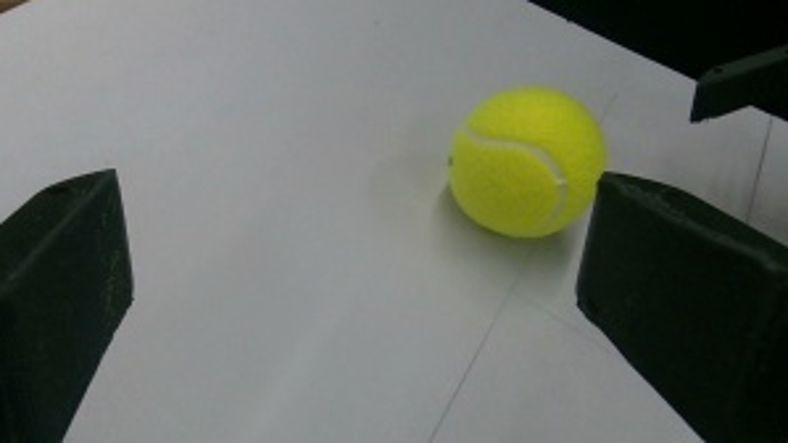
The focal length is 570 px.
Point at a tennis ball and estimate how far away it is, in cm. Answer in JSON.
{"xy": [525, 143], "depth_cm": 22.9}
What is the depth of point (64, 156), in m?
0.256
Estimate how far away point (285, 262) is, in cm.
24.5
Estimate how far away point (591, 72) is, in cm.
37.4
